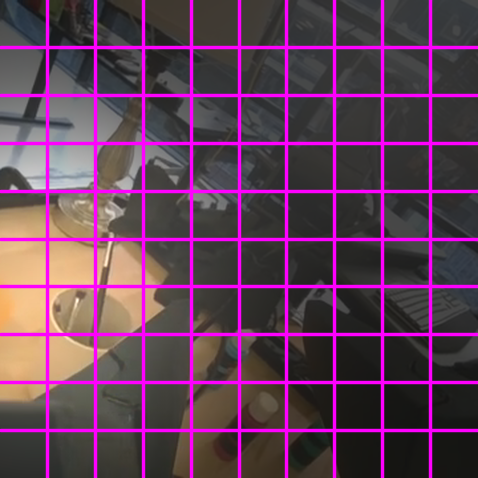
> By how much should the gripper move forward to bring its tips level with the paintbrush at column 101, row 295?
about 313 mm
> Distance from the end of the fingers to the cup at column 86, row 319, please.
about 382 mm
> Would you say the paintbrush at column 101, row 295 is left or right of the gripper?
left
